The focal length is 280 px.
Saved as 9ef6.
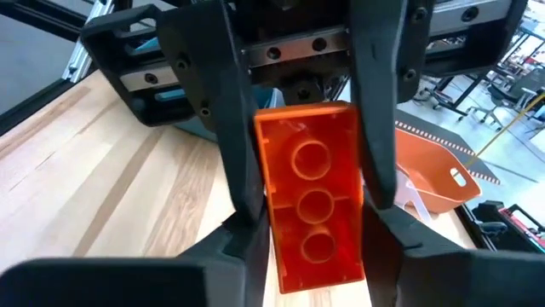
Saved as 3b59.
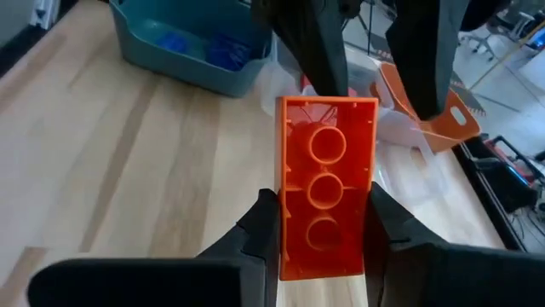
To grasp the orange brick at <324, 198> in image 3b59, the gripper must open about 3.0 cm.
